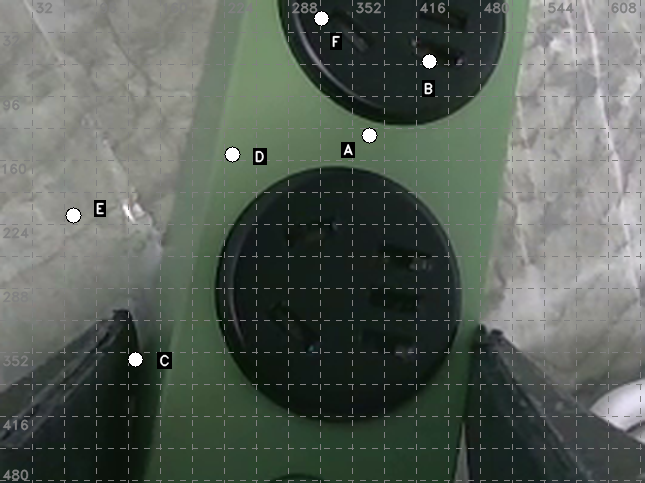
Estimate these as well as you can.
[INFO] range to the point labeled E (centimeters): 16
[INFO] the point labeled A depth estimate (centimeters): 13
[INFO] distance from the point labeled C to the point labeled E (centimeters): 3
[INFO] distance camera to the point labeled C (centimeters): 14
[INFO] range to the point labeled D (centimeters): 13
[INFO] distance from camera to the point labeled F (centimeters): 13
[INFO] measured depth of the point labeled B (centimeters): 14
